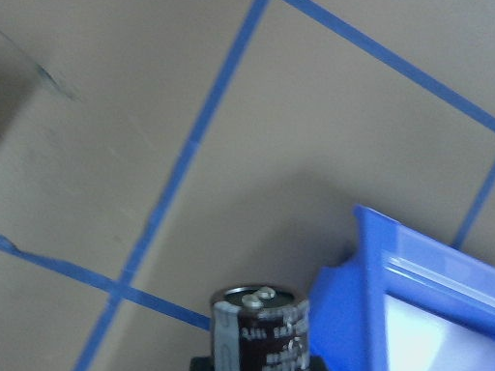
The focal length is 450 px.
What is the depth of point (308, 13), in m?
0.32
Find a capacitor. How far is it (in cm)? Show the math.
Position in the image: (260, 320)
Opposite edges: (214, 367), (307, 367)
Span in pixels = 307 - 214 = 93 px
Actual span ≈ 2.8 cm
Distance = focal length · actual span / span in pixels = 450 · 2.8 / 93 = 13.5 cm
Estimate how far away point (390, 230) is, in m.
0.30
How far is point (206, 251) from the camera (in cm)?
32.9
